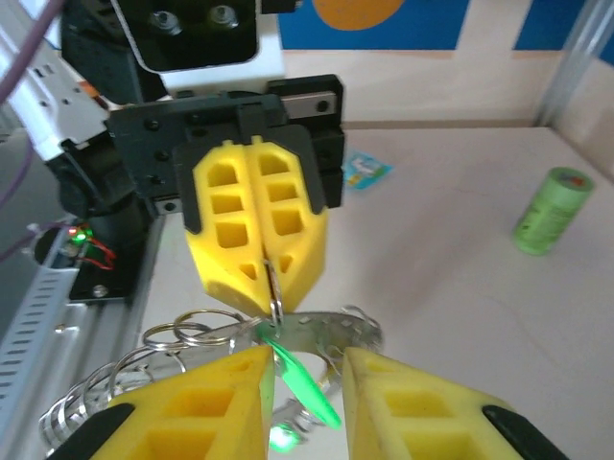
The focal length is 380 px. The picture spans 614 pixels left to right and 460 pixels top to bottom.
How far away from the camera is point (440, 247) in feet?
1.614

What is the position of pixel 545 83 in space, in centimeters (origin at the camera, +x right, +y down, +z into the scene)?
(47.4, -28.9, 73.6)

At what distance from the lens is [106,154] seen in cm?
37.4

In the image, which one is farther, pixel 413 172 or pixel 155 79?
pixel 413 172

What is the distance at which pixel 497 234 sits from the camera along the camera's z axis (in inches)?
20.24

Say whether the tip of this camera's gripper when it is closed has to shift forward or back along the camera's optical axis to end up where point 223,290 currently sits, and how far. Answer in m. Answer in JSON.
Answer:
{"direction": "forward", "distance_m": 0.036}

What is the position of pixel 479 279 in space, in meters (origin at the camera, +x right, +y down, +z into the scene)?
(0.211, 0.060, 0.455)

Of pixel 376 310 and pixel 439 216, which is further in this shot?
pixel 439 216

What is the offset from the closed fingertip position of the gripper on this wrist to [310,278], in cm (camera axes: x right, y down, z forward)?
(0.0, -1.6, 4.0)

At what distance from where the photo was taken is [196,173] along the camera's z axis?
5.32 inches

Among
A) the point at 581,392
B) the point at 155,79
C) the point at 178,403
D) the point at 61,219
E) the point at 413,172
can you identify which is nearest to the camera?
the point at 178,403

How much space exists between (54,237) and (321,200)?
1.558 feet

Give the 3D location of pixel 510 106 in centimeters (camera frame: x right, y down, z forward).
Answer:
(42.0, -25.2, 76.4)

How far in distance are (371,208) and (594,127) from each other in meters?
0.480

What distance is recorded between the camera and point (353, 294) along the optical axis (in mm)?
432

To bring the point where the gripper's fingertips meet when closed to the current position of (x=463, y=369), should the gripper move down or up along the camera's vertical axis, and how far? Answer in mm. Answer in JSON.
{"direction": "down", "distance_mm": 105}

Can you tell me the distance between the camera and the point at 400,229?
51.3cm

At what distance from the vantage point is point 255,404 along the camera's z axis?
66 millimetres

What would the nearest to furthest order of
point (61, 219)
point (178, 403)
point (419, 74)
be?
point (178, 403)
point (61, 219)
point (419, 74)

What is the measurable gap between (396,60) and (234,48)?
2.048ft

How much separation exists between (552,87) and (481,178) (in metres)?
0.305

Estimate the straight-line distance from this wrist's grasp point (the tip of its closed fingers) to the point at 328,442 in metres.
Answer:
0.271

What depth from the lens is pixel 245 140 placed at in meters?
0.143

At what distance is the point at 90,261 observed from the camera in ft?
1.426

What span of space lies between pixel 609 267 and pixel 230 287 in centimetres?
54.4

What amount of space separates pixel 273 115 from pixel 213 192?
41 millimetres
